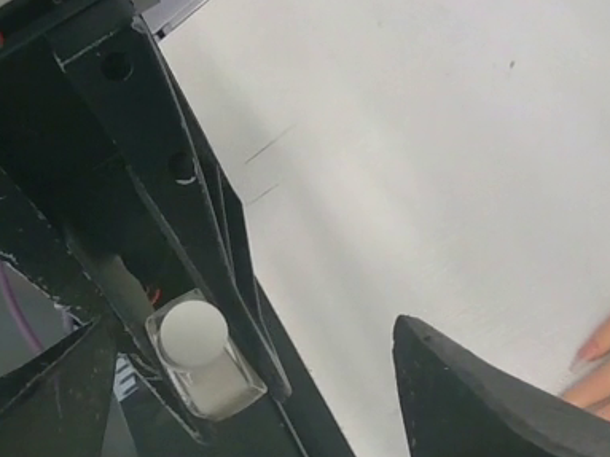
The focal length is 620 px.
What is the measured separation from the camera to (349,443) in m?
0.457

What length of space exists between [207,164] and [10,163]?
0.197 feet

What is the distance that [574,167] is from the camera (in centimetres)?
46.7

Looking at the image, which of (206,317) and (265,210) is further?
(265,210)

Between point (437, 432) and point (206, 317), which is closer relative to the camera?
point (437, 432)

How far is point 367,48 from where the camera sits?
57.8 centimetres

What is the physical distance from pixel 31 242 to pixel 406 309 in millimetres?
356

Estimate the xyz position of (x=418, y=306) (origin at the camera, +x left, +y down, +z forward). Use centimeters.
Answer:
(-8.5, 5.9, 47.4)

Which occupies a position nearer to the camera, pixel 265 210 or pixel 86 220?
pixel 86 220

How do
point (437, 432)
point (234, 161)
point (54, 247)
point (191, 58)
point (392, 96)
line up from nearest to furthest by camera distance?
point (437, 432) → point (54, 247) → point (392, 96) → point (234, 161) → point (191, 58)

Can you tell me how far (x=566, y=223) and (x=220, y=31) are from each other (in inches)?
15.77

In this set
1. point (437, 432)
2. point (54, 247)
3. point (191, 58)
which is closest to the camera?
point (437, 432)

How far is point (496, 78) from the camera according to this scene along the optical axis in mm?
516

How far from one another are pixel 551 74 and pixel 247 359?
0.409 m

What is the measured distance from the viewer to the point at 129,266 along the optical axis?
0.685ft

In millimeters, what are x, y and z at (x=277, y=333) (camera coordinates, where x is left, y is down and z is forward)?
(23, 87, 512)

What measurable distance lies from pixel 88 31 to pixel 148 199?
46mm

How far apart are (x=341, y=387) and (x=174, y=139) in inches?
13.79

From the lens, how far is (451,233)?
48.4 cm

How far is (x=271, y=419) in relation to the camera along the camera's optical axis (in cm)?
48.2

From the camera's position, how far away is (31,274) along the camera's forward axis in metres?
0.163

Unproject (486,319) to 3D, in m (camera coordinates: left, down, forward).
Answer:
(-0.129, 0.065, 0.451)

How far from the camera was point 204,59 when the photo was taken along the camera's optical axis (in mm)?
653
